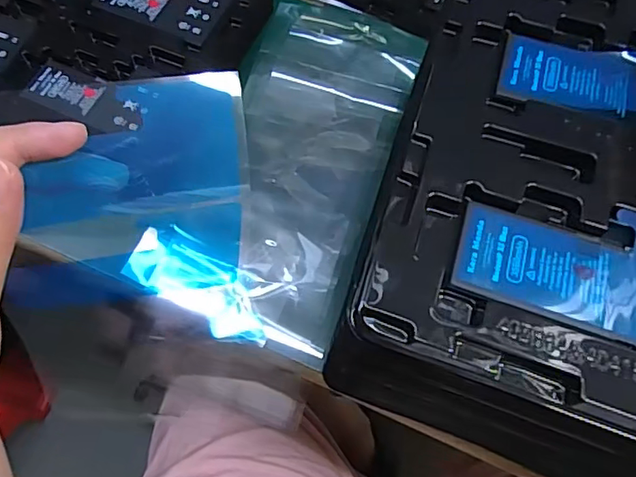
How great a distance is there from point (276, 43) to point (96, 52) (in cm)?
14.2

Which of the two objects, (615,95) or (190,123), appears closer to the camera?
(615,95)

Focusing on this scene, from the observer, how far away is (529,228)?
0.740 feet

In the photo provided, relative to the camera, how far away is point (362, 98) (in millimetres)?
424

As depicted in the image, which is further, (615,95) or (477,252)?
(615,95)

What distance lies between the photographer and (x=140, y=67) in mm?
387

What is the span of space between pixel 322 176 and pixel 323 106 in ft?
0.188

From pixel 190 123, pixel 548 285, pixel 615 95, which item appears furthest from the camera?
pixel 190 123

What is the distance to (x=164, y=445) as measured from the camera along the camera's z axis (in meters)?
0.531

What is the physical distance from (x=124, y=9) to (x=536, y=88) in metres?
0.317

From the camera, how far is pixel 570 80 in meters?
0.257

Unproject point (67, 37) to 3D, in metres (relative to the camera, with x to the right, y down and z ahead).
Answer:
(-0.195, -0.156, 0.391)

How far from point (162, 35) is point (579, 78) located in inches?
11.29

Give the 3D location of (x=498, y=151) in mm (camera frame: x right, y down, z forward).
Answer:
(77, -38, 241)

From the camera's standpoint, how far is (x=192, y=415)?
541 millimetres

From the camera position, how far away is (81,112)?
1.204ft

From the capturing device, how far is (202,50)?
0.396 meters

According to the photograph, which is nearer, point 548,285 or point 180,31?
point 548,285

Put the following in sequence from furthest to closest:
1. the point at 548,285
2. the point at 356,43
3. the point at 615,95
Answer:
1. the point at 356,43
2. the point at 615,95
3. the point at 548,285

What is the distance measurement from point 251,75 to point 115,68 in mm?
103

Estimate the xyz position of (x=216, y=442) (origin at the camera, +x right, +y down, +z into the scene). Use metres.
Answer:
(-0.097, 0.191, 0.514)

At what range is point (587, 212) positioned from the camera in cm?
22.5

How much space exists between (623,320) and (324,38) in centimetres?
31.8
